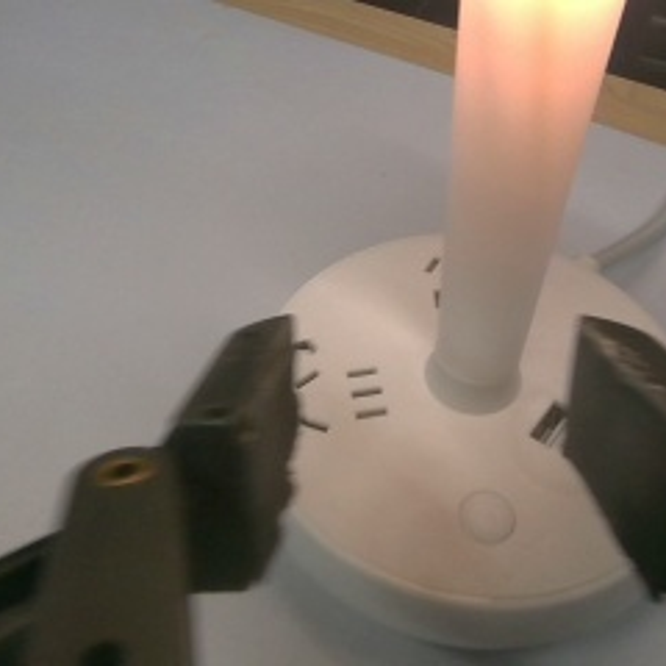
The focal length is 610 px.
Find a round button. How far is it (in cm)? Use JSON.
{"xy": [487, 509], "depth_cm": 13.4}
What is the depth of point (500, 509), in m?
0.134
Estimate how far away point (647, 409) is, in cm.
7.7
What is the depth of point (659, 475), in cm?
7.5
